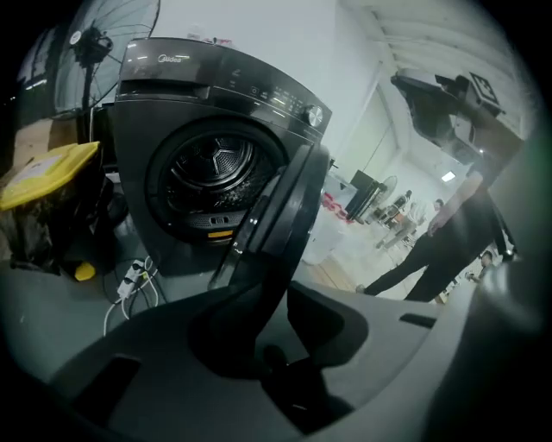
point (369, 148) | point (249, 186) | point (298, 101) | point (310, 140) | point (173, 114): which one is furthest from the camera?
point (369, 148)

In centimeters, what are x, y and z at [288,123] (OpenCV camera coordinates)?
(3.3, -27.7, 32.8)

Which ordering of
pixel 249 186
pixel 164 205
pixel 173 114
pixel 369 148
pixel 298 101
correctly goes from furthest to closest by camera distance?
pixel 369 148 → pixel 249 186 → pixel 164 205 → pixel 298 101 → pixel 173 114

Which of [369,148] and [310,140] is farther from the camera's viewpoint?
[369,148]

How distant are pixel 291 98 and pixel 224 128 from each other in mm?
194

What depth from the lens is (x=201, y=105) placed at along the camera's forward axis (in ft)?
0.656

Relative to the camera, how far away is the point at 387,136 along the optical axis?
264.4 centimetres

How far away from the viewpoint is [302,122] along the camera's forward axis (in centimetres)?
34.4

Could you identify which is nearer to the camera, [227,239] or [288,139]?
[288,139]

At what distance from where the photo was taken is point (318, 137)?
1.387 feet

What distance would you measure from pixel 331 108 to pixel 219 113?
164.6 centimetres

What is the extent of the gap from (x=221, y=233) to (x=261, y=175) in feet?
0.949

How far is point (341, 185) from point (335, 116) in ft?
3.007

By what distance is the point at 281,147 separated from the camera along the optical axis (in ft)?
1.241

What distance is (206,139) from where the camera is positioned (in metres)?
0.266

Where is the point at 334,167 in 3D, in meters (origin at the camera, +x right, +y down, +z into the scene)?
(0.835, -0.754, 1.740)

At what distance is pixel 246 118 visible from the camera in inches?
10.55

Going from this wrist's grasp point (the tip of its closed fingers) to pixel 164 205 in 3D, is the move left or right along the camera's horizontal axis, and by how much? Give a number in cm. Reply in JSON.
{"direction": "left", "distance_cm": 35.7}

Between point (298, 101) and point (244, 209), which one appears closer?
point (298, 101)

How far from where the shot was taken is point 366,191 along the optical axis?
2150 mm

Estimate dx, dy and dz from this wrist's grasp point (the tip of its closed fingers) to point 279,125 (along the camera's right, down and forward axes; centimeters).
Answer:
(-0.2, -31.5, 21.1)

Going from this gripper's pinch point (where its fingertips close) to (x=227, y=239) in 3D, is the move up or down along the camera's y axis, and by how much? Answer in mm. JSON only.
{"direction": "down", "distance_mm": 38}

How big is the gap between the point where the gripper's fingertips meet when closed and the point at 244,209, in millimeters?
502

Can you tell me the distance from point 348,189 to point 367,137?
1.945 m

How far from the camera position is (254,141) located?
0.325 metres

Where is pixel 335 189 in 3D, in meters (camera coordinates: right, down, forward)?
(0.694, -0.344, 1.437)

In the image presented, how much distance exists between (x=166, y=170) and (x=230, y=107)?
0.221 m
